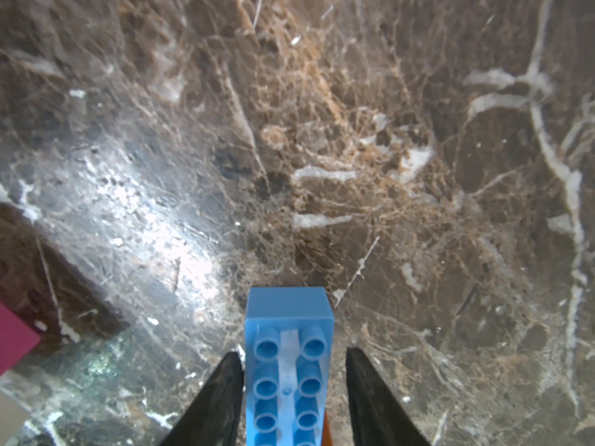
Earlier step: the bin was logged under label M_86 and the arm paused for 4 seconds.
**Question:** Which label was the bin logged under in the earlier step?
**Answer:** Label M_86

**Question:** Please give distance of the point at column 375, row 395 from the light blue brick located at column 287, row 309. [cm]
**Answer:** Approximately 3.6 cm.

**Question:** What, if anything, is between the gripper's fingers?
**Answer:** A blue toy brick with round studs is between the gripper's dark fingers.

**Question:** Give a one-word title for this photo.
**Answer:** Brick

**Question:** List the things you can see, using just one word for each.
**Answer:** Brick, gripper, surface

**Question:** Range to the light blue brick located at column 287, row 309, in cm?
**Answer:** Approximately 9.1 cm.

**Question:** nearer the camera? the point at column 124, row 309 or the point at column 157, row 95
**Answer:** The point at column 157, row 95.

